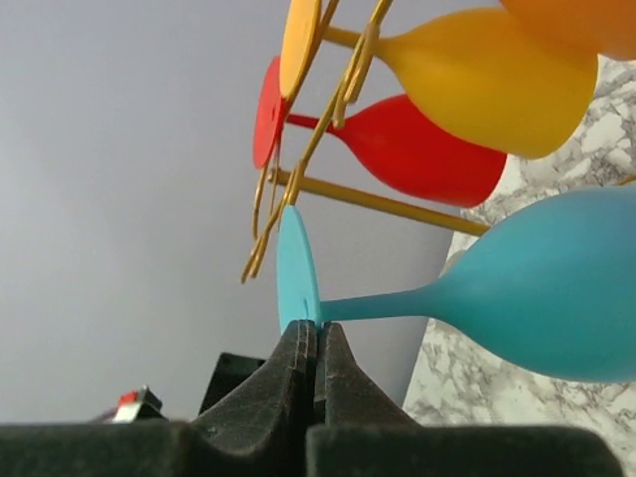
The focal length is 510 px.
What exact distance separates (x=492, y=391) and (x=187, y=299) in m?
0.45

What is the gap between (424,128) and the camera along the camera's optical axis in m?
0.36

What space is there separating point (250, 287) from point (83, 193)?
0.27m

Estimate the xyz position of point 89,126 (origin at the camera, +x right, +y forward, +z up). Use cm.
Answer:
(-31.6, 72.4, 15.4)

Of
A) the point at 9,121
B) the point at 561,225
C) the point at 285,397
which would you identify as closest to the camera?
the point at 285,397

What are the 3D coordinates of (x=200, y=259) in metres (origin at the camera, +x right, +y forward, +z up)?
(-0.174, 0.770, -0.032)

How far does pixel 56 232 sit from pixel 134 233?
104 millimetres

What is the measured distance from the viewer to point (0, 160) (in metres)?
0.71

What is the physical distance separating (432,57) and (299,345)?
22.2 centimetres

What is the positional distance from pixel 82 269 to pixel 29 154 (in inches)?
6.75

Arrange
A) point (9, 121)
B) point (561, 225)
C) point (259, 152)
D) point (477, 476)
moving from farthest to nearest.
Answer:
point (9, 121), point (259, 152), point (561, 225), point (477, 476)

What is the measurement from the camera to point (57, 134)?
2.352ft

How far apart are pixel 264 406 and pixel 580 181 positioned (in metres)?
0.55

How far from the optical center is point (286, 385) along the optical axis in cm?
9.2

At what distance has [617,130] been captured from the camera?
50.6cm

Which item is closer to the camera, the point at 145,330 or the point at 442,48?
the point at 442,48

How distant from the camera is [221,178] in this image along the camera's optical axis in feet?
2.51

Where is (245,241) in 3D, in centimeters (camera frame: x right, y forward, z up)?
(-11.0, 78.0, -0.5)

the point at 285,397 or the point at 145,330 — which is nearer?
the point at 285,397

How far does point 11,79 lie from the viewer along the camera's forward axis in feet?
2.30

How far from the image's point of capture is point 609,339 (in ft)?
0.55

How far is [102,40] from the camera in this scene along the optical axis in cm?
71.7

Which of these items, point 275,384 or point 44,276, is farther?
point 44,276
